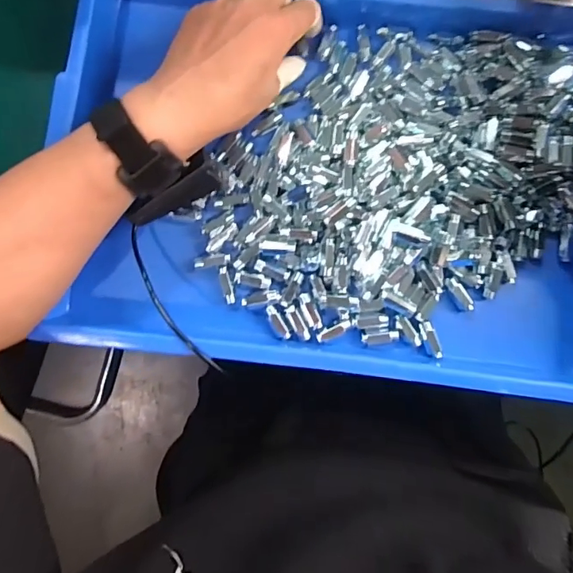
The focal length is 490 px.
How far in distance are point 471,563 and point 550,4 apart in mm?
386

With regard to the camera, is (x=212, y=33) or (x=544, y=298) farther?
(x=544, y=298)

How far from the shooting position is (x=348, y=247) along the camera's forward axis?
371 millimetres

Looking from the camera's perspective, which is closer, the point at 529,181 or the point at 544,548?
the point at 529,181

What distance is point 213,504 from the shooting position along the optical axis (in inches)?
12.97

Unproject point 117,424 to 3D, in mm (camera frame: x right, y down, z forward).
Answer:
(-373, 286, 1125)

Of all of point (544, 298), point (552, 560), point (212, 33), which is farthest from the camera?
point (552, 560)

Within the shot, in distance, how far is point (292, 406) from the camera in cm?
51.3

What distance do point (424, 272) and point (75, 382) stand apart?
88.8cm

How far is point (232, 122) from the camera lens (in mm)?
304

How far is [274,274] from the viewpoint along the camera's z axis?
38.1 centimetres

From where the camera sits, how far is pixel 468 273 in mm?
391

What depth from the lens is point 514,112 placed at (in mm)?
380

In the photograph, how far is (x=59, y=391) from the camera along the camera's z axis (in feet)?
3.391

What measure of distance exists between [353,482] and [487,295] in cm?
17.5

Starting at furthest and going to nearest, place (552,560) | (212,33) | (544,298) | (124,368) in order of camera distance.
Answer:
(124,368)
(552,560)
(544,298)
(212,33)

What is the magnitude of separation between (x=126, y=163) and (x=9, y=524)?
0.196 meters

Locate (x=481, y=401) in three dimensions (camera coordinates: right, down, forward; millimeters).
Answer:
(207, 116, 572)

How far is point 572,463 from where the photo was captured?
1.225 meters

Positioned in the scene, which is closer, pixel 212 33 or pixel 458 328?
pixel 212 33

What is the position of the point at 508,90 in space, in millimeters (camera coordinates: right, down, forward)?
(176, -159, 382)

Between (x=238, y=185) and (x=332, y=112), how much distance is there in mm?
96

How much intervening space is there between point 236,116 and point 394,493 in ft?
0.980
